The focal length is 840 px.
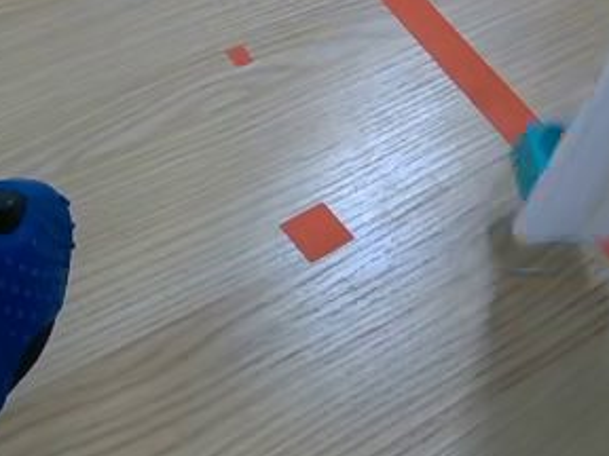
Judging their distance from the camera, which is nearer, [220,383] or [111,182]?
[220,383]

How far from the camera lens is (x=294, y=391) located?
26.7 cm

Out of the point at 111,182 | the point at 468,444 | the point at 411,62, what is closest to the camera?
the point at 468,444

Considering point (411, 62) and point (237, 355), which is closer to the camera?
point (237, 355)

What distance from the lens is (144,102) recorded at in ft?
1.03

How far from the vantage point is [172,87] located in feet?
1.05

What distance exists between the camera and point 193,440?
10.14 inches

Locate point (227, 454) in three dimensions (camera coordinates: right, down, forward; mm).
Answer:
(-23, 69, 256)

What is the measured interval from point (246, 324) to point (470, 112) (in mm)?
124

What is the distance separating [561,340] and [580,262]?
3.2 cm

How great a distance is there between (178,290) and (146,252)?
1.8 cm

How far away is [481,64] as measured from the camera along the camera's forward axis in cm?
33.7

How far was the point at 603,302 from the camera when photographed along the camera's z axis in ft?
0.95

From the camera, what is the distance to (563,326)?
0.28 m

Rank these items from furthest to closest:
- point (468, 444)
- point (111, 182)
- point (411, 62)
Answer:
point (411, 62)
point (111, 182)
point (468, 444)

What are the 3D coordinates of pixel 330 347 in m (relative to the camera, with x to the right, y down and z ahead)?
(0.009, 0.039, 0.275)

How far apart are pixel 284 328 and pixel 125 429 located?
0.06 m

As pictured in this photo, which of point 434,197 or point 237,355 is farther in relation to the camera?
point 434,197

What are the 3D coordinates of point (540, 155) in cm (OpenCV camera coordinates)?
(8.1, -2.5, 28.1)

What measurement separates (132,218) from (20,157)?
0.157 ft

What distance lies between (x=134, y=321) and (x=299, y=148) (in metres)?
0.09

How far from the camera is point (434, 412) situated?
26.8 centimetres

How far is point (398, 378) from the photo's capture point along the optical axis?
0.27m
